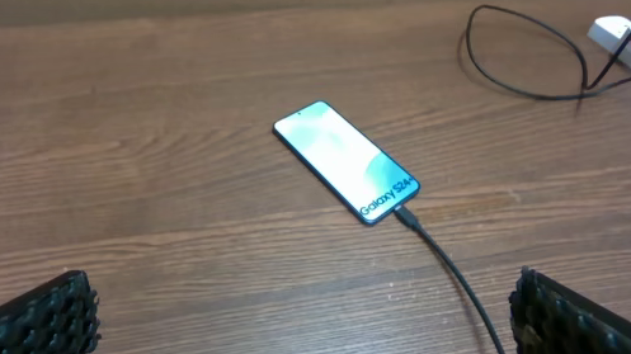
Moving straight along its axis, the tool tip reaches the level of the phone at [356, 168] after 29.9 cm.
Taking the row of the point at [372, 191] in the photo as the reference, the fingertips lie below it.
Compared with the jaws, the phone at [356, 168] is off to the right.
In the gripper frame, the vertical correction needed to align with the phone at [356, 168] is 13.0 cm down.
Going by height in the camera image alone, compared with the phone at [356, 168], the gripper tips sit lower.
